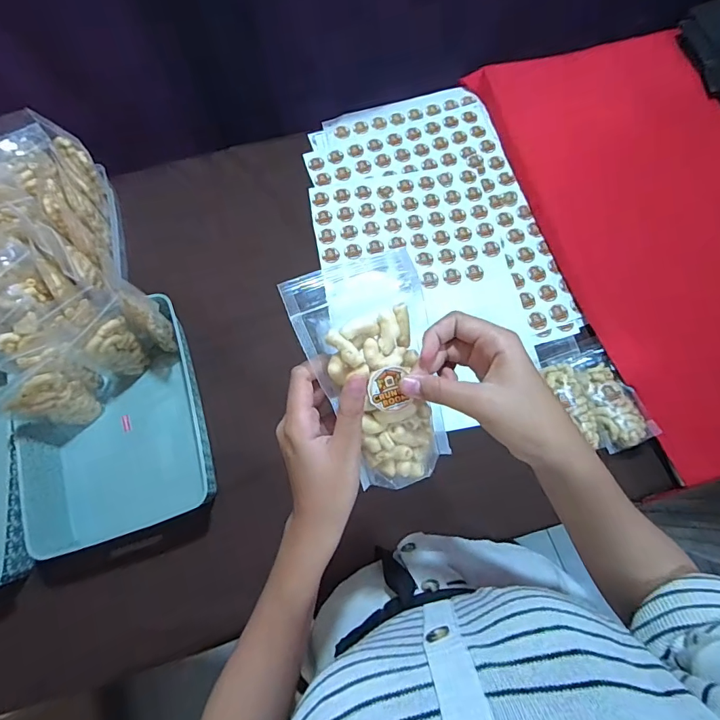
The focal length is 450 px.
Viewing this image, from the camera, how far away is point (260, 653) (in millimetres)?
338

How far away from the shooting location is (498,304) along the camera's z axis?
73.7 cm

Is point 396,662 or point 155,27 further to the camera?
point 155,27

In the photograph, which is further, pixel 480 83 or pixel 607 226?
pixel 607 226

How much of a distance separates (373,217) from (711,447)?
0.790 metres

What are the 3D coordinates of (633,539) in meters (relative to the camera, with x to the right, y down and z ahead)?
(0.192, 0.126, 0.315)

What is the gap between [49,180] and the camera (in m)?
0.665

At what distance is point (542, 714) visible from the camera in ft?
0.779

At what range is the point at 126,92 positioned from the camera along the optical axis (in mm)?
735

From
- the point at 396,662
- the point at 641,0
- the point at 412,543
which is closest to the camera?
the point at 396,662

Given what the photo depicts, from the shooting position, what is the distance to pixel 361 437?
32.2 centimetres

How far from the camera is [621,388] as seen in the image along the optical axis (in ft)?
2.170

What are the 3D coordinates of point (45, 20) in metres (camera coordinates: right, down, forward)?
(-0.446, -0.480, 0.635)

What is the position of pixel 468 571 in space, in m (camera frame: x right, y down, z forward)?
(0.109, 0.212, 0.448)

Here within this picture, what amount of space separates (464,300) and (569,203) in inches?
19.66

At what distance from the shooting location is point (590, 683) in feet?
0.788

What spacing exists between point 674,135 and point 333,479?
95.9 cm

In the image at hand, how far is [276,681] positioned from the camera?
32.9cm

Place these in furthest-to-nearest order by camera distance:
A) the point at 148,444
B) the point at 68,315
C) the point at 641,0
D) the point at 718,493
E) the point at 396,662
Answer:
the point at 718,493 > the point at 641,0 > the point at 148,444 > the point at 68,315 > the point at 396,662

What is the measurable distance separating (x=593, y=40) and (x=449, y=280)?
62.0 cm

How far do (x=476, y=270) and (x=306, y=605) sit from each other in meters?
0.592

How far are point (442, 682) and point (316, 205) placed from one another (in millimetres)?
723

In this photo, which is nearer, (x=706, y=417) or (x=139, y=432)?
(x=139, y=432)
